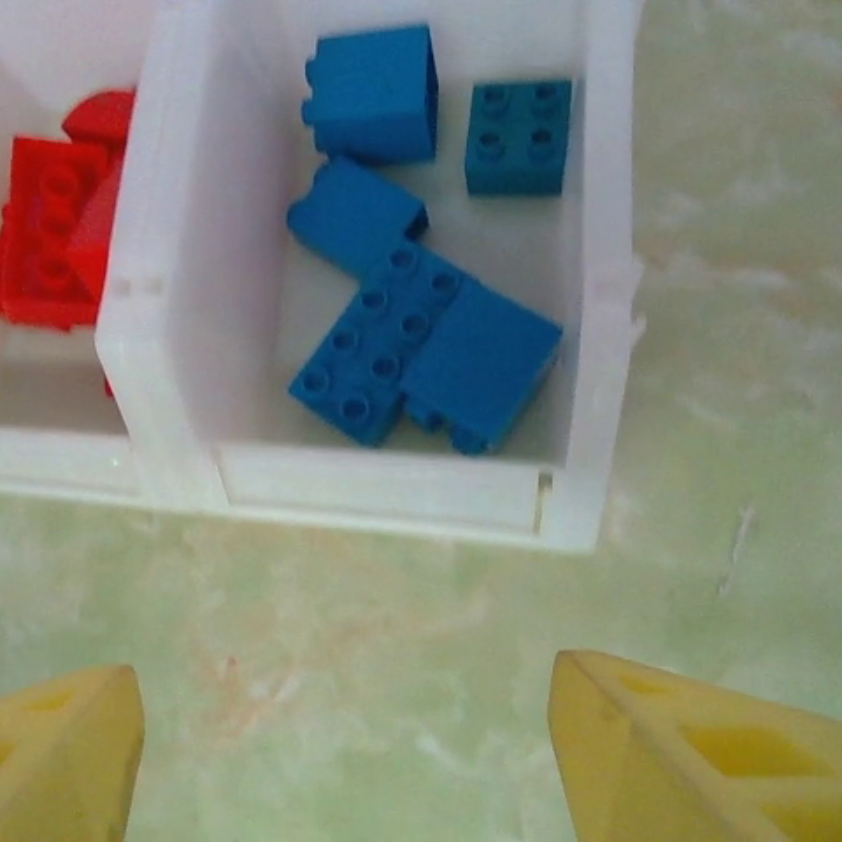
1. Suppose the robot picks up the blue bricks at column 423, row 341, then the bin divider at column 158, row 265. Which way does its hand move between the picks, right or left?
(A) right (B) left
B
2. Should someone push the bin divider at column 158, row 265 leftward, as the camera sees it, to bring it within the gripper's reach?
(A) yes (B) no
B
3. Would a gripper entering from the right border of the photo reach the red bricks at column 57, row 228 sooner than one entering from the left border?
(A) yes (B) no
B
4. Which piece, right or left, would the blue bricks at column 423, row 341 land in if the picture were sliced top to bottom at a point between the blue bricks at column 423, row 341 and the red bricks at column 57, row 228?
(A) left (B) right
B
